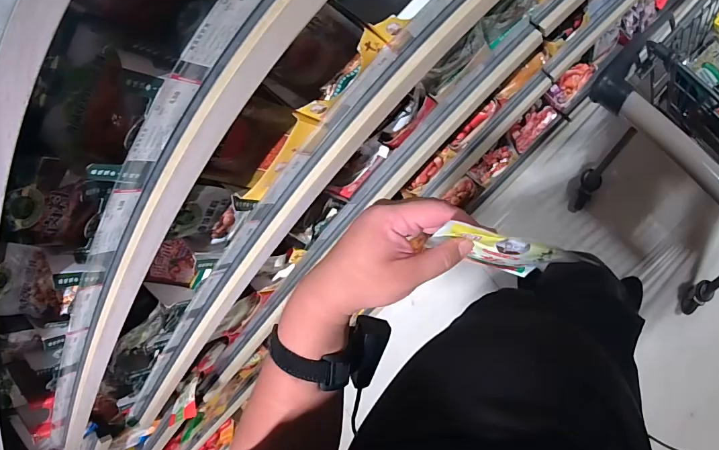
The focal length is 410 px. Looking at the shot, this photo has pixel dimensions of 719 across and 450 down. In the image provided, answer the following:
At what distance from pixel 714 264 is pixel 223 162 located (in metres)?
1.370

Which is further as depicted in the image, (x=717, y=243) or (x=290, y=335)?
(x=717, y=243)

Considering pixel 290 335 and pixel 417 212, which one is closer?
pixel 417 212

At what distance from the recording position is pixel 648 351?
3.381 feet

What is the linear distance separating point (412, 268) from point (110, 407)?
2.904ft

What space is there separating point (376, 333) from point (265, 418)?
0.428 feet

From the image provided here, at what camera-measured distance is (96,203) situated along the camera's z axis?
1.270 feet

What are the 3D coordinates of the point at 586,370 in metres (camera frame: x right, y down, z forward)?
(0.201, 0.126, 0.308)

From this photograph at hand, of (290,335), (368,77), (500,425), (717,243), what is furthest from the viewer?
(717,243)

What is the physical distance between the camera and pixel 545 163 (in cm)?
118.3

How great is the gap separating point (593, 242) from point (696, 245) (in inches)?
15.07

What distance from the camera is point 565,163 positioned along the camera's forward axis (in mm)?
1173

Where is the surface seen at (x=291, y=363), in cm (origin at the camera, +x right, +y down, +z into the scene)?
(-5.8, 11.4, 32.6)

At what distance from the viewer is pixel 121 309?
1.522 feet

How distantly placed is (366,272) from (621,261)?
1156mm

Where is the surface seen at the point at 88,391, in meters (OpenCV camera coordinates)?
(-0.458, 0.260, 0.535)

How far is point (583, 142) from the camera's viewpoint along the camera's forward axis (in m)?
1.144

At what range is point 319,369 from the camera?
0.329m

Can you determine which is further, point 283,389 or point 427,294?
point 427,294

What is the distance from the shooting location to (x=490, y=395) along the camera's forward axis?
0.284 metres

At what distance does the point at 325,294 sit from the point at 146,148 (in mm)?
225

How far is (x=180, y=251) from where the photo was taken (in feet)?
2.007

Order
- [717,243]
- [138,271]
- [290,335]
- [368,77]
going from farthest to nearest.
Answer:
[717,243], [368,77], [138,271], [290,335]
